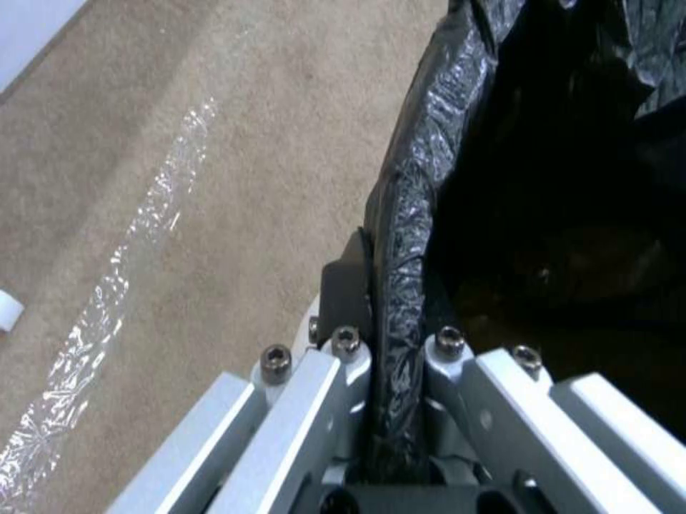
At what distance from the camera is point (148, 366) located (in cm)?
43.0

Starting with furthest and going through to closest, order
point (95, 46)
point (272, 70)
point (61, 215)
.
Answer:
point (272, 70), point (95, 46), point (61, 215)

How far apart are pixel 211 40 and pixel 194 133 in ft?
0.535

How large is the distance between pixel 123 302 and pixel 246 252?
0.548 feet

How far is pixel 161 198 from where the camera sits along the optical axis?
50.2cm

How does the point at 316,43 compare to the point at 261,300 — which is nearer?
the point at 261,300

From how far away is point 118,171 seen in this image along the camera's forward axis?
0.488 m

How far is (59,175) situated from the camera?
1.491 ft

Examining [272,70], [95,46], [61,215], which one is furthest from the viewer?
[272,70]

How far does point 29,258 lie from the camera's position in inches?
16.27

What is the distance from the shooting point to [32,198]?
43.4cm

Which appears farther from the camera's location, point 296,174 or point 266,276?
point 296,174

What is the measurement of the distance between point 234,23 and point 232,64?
0.080m

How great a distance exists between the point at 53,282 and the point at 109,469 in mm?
182

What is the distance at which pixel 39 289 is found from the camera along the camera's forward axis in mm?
408

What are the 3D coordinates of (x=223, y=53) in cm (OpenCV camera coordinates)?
(-21.6, -27.5, 62.9)

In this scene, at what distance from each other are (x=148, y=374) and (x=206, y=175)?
0.235m

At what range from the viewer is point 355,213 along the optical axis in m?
0.639

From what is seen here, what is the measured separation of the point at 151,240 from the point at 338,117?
0.387m

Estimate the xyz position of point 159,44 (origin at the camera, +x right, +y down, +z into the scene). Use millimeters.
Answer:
(-306, -265, 579)

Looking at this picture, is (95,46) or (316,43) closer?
(95,46)

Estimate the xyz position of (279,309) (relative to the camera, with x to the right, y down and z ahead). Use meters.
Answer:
(-0.094, 0.061, 0.523)

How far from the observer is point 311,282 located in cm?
55.6
